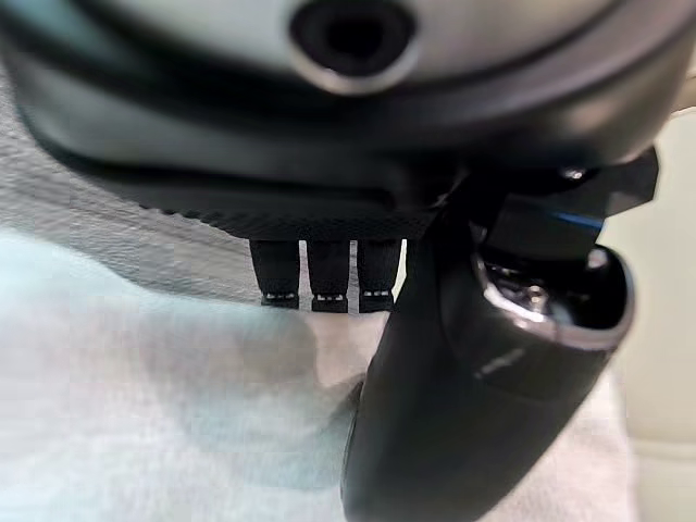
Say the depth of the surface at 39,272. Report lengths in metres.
0.127 metres
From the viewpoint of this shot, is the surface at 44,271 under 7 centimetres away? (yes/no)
No
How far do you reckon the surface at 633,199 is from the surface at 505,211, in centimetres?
2.6 centimetres
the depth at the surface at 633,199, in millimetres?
65 millimetres
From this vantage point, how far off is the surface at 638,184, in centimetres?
6.3 centimetres
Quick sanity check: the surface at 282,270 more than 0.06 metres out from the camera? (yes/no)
Yes
